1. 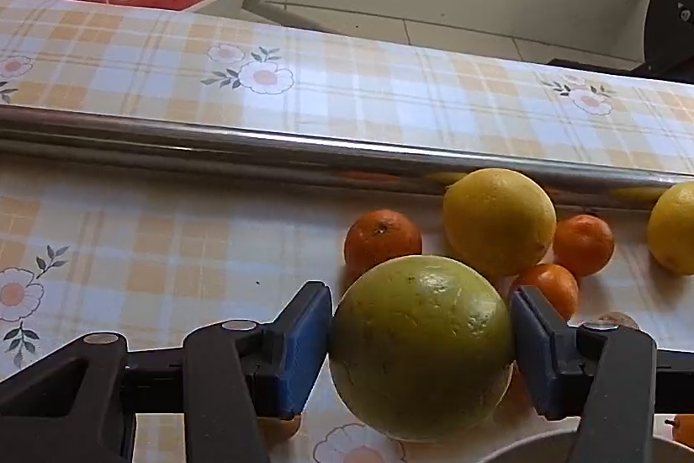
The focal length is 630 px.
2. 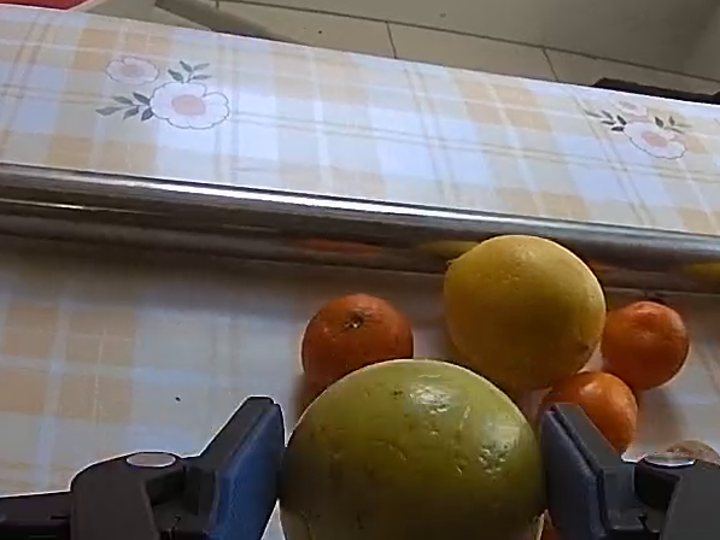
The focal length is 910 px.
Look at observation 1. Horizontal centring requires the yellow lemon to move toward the left.
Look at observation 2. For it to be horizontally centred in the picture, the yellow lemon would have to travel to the left.
